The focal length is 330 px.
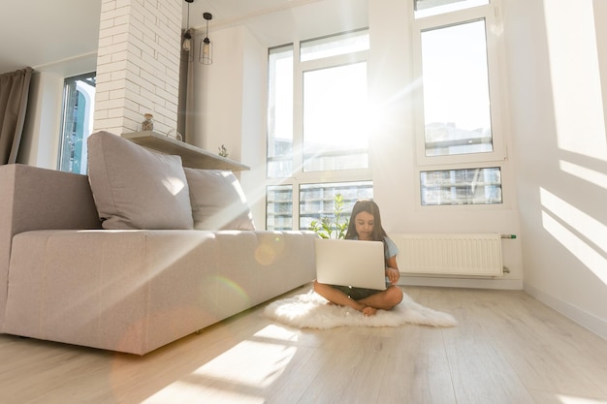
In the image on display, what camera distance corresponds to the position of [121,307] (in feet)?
3.72

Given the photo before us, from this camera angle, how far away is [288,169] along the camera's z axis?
158 inches

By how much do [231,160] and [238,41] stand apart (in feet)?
5.10

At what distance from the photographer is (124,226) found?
1479 mm

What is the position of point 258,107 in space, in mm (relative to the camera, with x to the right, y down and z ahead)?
(-569, -1199, 4113)

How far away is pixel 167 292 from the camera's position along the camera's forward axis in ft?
3.98

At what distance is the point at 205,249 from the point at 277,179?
2.62 m

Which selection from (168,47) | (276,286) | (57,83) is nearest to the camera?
(276,286)

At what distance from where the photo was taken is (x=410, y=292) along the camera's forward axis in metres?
2.67

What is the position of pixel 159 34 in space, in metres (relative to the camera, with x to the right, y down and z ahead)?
(-1.29, -1.50, 2.92)

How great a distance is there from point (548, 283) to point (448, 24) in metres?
2.59

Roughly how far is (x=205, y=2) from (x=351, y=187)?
2572mm

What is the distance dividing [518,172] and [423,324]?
1.91 meters

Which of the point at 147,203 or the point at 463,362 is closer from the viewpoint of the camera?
the point at 463,362

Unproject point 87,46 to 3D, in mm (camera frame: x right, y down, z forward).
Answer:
(-2829, -2034, 4273)

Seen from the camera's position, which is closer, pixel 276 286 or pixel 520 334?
pixel 520 334

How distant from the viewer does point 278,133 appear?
4.16m

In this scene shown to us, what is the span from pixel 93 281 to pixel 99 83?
6.91 feet

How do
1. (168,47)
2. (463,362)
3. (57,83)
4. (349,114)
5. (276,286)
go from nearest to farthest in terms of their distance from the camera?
(463,362) → (276,286) → (168,47) → (349,114) → (57,83)

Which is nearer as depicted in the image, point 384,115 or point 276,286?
point 276,286

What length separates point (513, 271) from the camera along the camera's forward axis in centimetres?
280

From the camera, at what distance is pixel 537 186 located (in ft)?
7.61

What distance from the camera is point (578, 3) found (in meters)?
1.69
